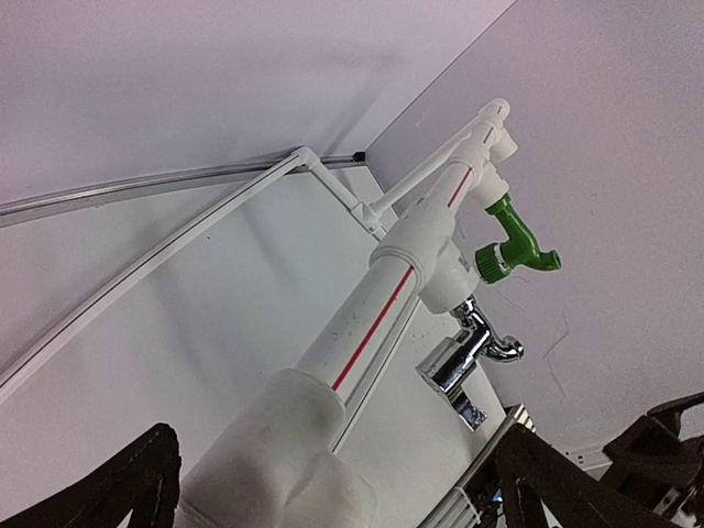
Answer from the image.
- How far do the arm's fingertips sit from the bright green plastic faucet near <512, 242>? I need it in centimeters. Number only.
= 29.3
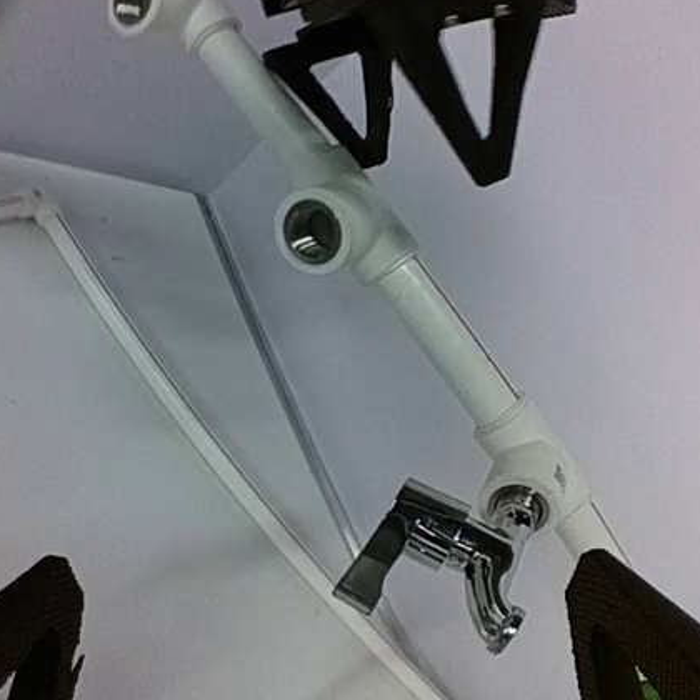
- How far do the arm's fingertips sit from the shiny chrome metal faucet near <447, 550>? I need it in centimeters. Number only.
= 11.5
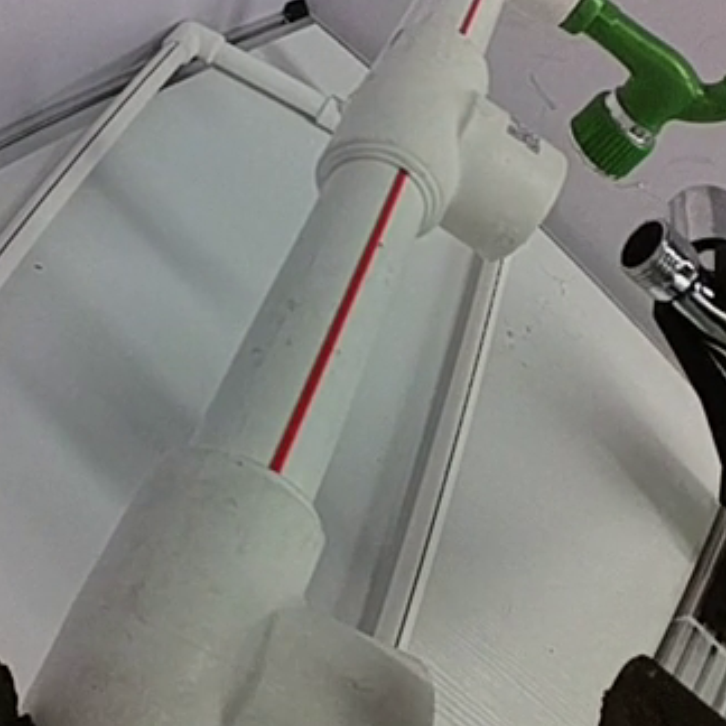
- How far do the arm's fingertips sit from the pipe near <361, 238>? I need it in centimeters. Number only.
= 9.4
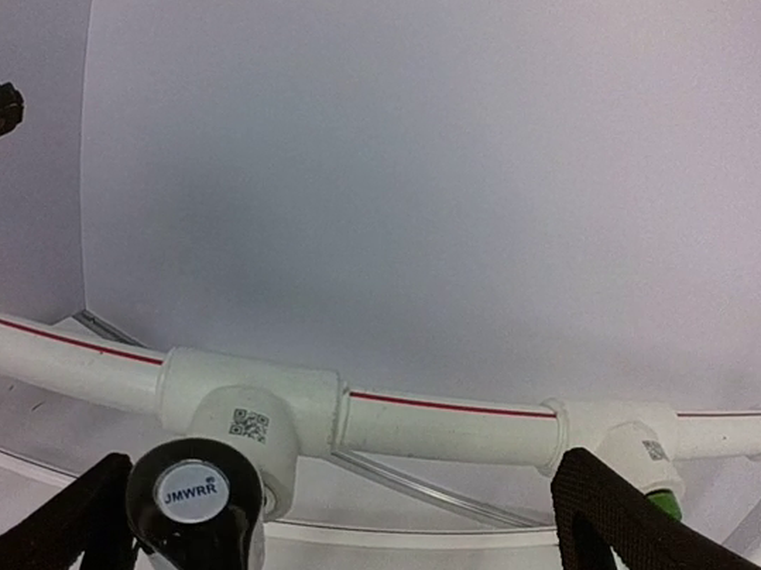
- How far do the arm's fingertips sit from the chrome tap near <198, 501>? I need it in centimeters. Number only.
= 3.4
